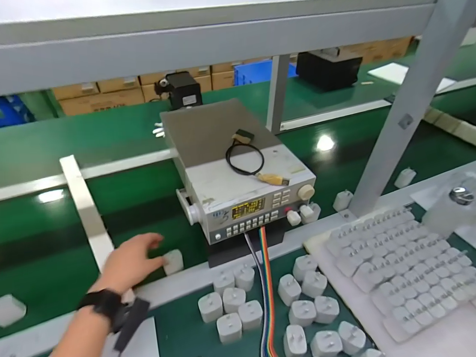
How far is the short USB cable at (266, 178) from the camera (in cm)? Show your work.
Endpoints: (238, 129), (284, 186)
Real size: about 14.2 cm
Size in pixels = sqrt((284 - 238)^2 + (186 - 129)^2) = 73 px
Focal length: about 250 px
Distance = focal length * real size / size in pixels = 250 * 14.2 / 73 = 48.6 cm
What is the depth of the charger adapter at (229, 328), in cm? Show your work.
Endpoints: (225, 314), (233, 342)
Real size: about 5.0 cm
Size in pixels = sqrt((233 - 225)^2 + (342 - 314)^2) = 29 px
Distance = focal length * real size / size in pixels = 250 * 5.0 / 29 = 43.1 cm
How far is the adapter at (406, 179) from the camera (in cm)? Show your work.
Endpoints: (411, 168), (397, 188)
Real size: about 6.9 cm
Size in pixels = sqrt((411 - 397)^2 + (188 - 168)^2) = 24 px
Distance = focal length * real size / size in pixels = 250 * 6.9 / 24 = 71.9 cm
